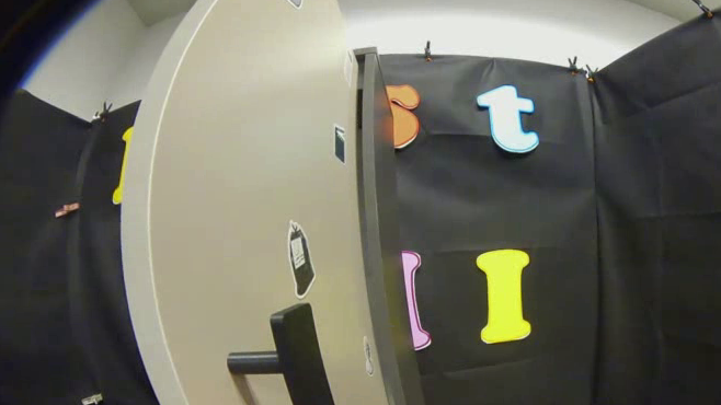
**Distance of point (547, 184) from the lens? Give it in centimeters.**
96.2

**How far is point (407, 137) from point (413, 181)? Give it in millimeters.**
151

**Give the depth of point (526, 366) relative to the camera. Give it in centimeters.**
84.2

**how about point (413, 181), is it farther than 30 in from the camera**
Yes.

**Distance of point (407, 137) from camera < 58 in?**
Yes.

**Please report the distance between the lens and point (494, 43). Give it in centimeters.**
112.4

